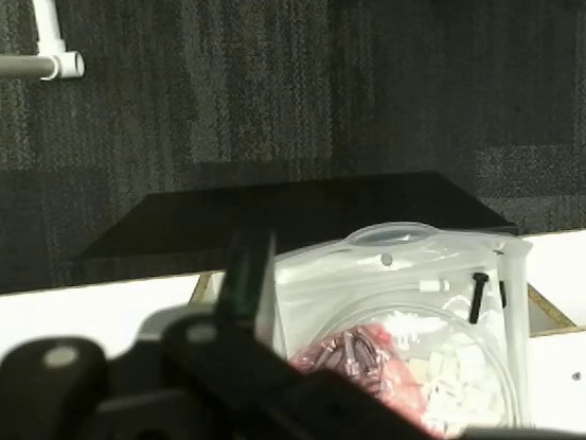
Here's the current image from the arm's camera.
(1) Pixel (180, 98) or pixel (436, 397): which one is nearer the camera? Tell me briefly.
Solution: For pixel (180, 98) versus pixel (436, 397), closer to the camera is pixel (436, 397).
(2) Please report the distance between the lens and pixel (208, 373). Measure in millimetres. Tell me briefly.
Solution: The distance from the camera to pixel (208, 373) is 105 mm.
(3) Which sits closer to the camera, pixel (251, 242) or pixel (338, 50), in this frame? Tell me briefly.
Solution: Between pixel (338, 50) and pixel (251, 242), the nearer to the camera turns out to be pixel (251, 242).
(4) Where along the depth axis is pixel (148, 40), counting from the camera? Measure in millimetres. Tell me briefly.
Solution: The range from the camera to pixel (148, 40) is 1280 mm.
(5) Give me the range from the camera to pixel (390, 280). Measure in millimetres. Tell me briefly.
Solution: The depth of pixel (390, 280) is 481 mm.
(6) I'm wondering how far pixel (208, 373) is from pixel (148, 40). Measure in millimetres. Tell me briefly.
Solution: Straight-line distance, pixel (148, 40) to pixel (208, 373): 1237 mm.
